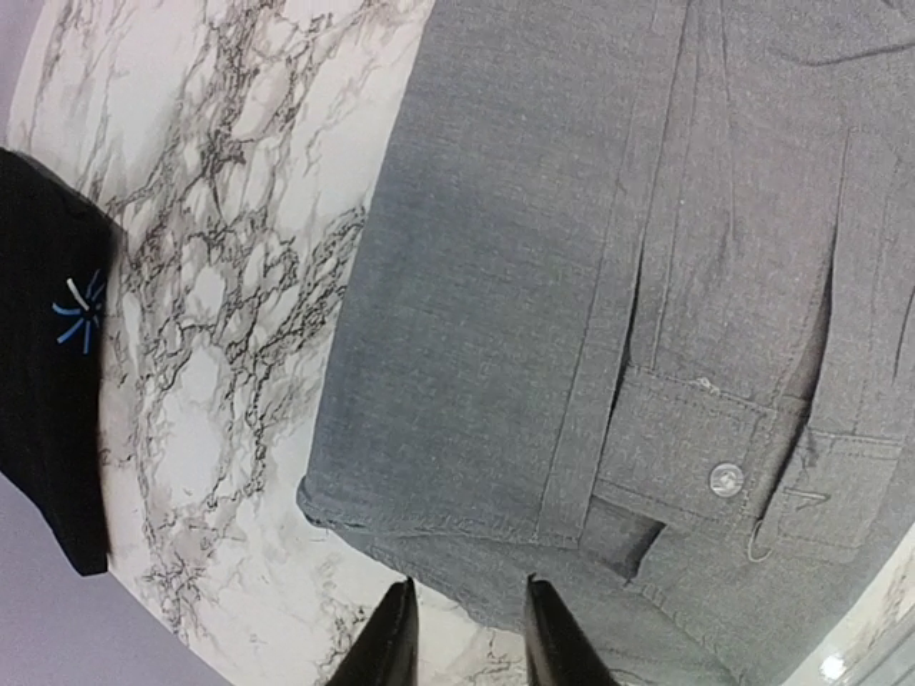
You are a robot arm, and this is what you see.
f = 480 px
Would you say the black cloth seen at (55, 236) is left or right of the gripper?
left
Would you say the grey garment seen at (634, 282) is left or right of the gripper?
right
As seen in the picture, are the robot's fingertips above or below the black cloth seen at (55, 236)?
below
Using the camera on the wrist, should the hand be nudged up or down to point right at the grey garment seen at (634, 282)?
up
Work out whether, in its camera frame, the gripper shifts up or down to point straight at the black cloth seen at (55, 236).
up
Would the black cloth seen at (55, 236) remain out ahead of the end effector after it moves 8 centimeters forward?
yes
